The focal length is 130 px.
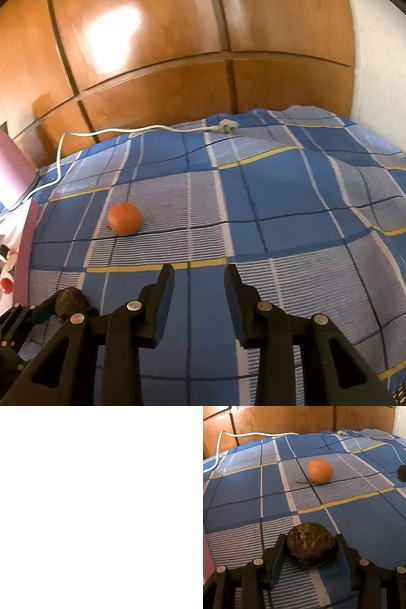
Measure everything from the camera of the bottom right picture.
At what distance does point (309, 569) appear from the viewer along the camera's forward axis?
102mm

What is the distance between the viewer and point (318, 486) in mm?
192

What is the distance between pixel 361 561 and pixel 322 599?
43mm

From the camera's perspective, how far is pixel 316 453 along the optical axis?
286 mm

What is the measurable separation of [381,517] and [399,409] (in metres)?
0.720

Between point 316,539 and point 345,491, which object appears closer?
point 316,539

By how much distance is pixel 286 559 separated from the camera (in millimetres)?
109

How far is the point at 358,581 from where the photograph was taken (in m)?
0.061

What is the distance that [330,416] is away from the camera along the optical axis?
415 millimetres

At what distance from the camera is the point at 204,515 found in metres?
0.157

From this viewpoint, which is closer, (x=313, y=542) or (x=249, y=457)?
(x=313, y=542)

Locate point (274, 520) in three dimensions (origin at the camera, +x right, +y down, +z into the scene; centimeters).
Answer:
(-3.5, 1.5, 14.9)

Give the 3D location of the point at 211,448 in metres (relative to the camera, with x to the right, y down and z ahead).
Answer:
(-0.364, -0.222, 0.365)

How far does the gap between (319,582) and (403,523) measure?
0.125 metres

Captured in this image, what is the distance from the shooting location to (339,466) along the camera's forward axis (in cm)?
23.6

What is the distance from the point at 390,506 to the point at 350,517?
6.8 cm

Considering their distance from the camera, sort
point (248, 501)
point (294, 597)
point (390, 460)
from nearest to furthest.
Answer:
point (294, 597) < point (248, 501) < point (390, 460)

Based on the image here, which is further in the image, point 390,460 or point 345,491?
point 390,460

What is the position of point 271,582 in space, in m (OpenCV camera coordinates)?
(-0.019, 0.044, 0.064)

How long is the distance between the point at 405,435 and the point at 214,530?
0.829 metres

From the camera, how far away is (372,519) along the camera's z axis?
0.138 metres

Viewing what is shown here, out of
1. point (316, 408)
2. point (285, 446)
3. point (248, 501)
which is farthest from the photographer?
point (316, 408)

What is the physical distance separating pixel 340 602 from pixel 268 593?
5.8 cm
